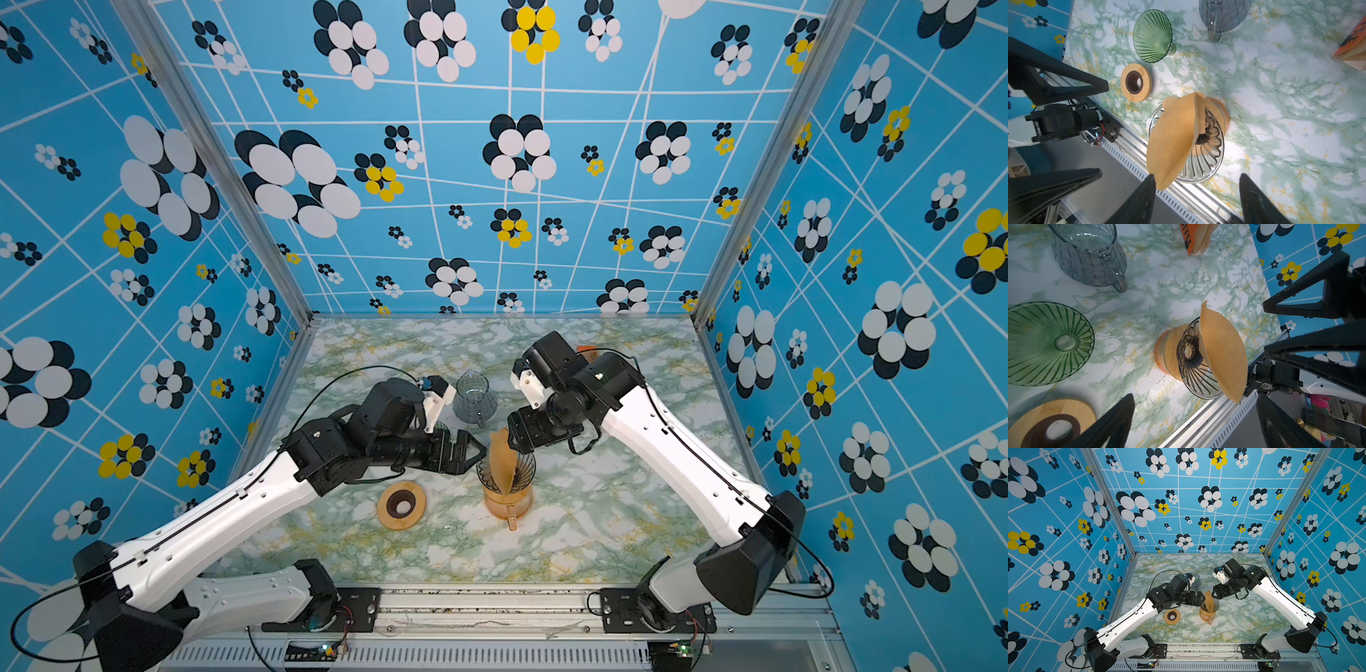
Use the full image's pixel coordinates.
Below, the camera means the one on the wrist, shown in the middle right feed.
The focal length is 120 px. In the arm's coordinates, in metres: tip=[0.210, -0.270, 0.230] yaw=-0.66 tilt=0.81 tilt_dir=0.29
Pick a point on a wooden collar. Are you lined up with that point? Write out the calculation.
Wooden collar: at (1172, 348)
Going straight down, the gripper lands at: (1141, 368)
Offset right in the image: about 0.031 m
Offset up in the image: about 0.039 m
Image right, in the arm's axes = (cos(yaw), sin(yaw)) = (cos(-0.66), sin(-0.66)) = (0.790, -0.613)
Image up, in the arm's axes = (-sin(yaw), cos(yaw)) = (0.613, 0.790)
Move = offset right * image right + offset up * image up = 0.031 * (0.790, -0.613) + 0.039 * (0.613, 0.790) = (0.048, 0.012) m
Goal = tip + move = (0.210, -0.270) + (0.048, 0.012) = (0.258, -0.258) m
Length of the move = sqrt(0.048^2 + 0.012^2) = 0.049 m
Lined up (within 0.02 m)? 0.049 >= 0.02, so no
